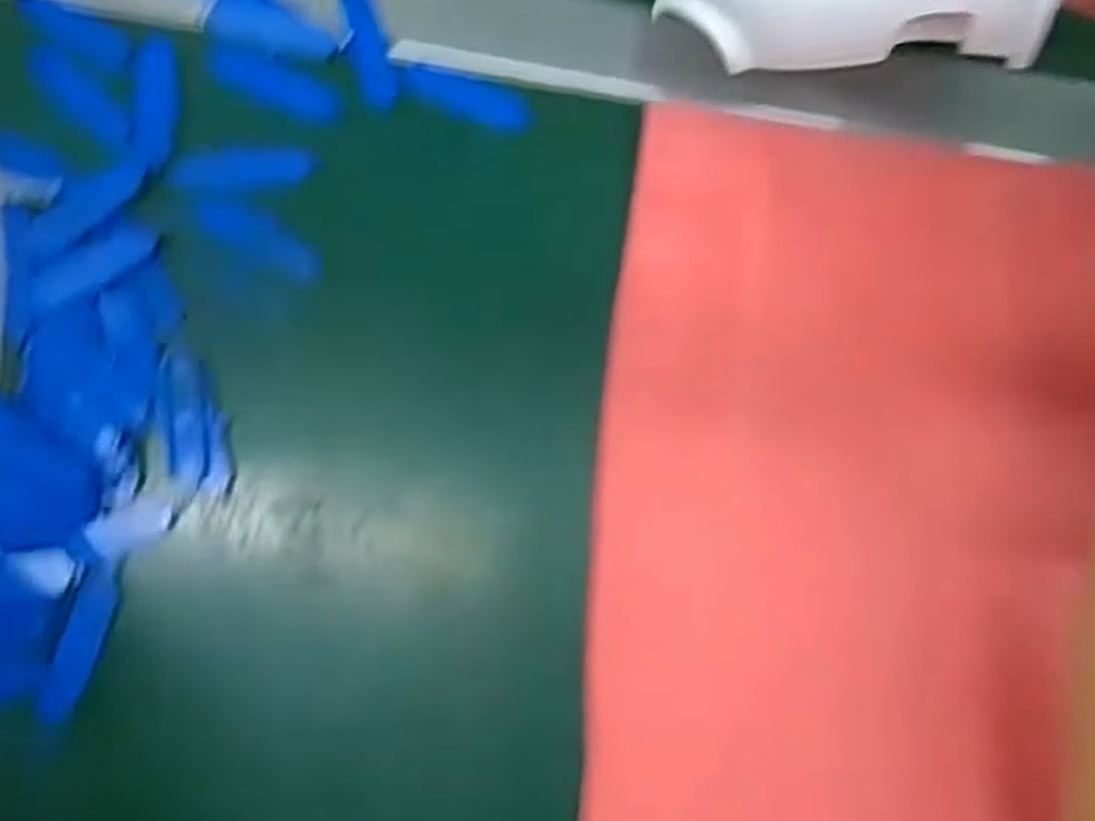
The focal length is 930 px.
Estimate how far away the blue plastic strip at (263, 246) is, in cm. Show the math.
Edges: (192, 205), (317, 272)
Actual span: about 5.8 cm
Span in pixels = sqrt((317 - 192)^2 + (272 - 205)^2) = 142 px
Depth = focal length * actual span / span in pixels = 930 * 5.8 / 142 = 38.0 cm
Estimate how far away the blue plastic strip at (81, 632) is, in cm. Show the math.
Edges: (99, 562), (56, 722)
Actual span: about 6.3 cm
Span in pixels = sqrt((99 - 56)^2 + (722 - 562)^2) = 166 px
Depth = focal length * actual span / span in pixels = 930 * 6.3 / 166 = 35.3 cm
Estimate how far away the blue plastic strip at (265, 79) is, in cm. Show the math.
Edges: (207, 56), (339, 110)
Actual span: about 5.9 cm
Span in pixels = sqrt((339 - 207)^2 + (110 - 56)^2) = 143 px
Depth = focal length * actual span / span in pixels = 930 * 5.9 / 143 = 38.4 cm
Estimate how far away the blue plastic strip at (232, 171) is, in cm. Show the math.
Edges: (171, 171), (311, 171)
Actual span: about 5.8 cm
Span in pixels = 311 - 171 = 140 px
Depth = focal length * actual span / span in pixels = 930 * 5.8 / 140 = 38.5 cm
